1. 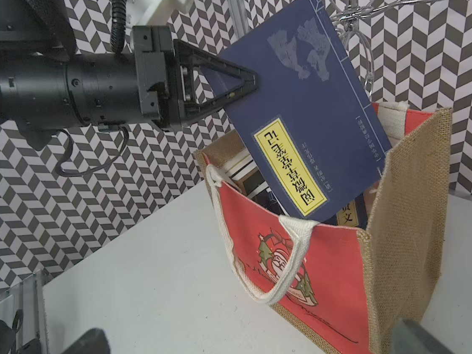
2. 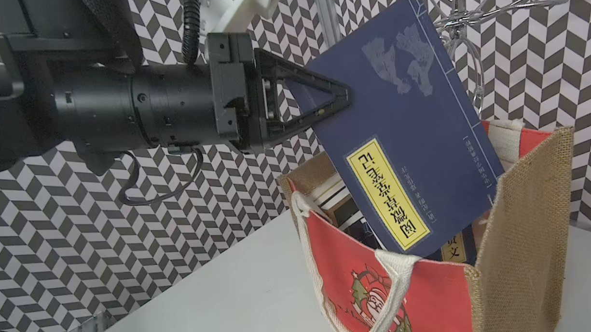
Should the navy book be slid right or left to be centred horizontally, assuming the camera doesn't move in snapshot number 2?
left
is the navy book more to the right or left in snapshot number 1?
right
